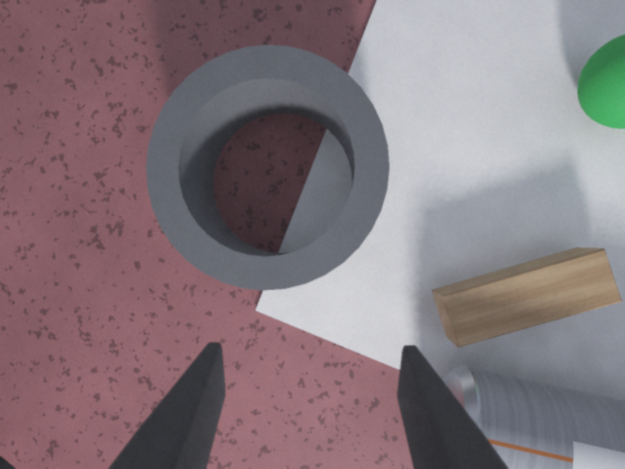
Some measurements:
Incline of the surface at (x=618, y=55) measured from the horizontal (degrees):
50°
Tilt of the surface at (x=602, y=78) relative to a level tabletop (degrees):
64°
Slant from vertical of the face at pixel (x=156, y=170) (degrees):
90°
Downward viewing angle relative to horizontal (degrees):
86°
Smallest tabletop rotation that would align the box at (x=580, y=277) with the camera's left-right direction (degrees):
17°
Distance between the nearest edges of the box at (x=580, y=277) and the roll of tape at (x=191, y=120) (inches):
2 in
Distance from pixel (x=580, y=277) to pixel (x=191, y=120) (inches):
7 in
